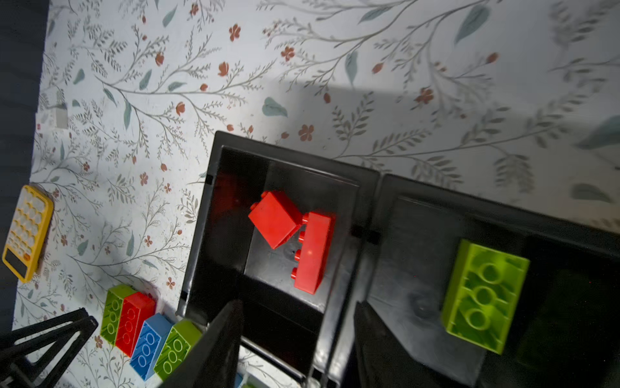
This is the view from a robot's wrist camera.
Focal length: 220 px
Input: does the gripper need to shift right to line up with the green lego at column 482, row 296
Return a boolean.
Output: True
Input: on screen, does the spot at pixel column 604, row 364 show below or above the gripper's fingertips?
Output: Below.
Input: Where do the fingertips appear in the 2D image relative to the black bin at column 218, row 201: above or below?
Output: Below.
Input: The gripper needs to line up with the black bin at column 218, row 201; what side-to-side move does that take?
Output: 7 centimetres to the left.
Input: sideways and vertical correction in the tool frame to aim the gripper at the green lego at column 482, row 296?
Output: 13 centimetres to the right, 4 centimetres down.
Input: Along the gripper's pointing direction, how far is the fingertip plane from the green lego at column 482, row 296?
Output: 5 centimetres.
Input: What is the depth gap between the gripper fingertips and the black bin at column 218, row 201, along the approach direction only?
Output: 9 centimetres.
